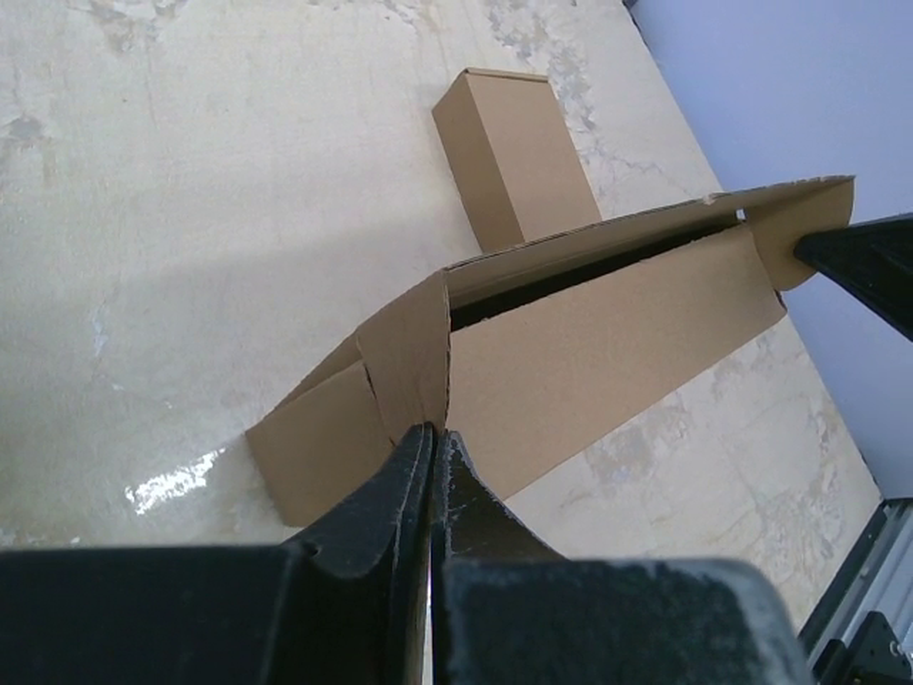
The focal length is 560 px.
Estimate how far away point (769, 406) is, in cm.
59.8
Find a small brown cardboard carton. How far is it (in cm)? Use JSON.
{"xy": [528, 348], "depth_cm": 20.0}
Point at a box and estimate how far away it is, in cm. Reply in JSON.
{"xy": [508, 146], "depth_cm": 43.4}
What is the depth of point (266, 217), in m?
0.370
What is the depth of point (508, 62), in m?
0.544
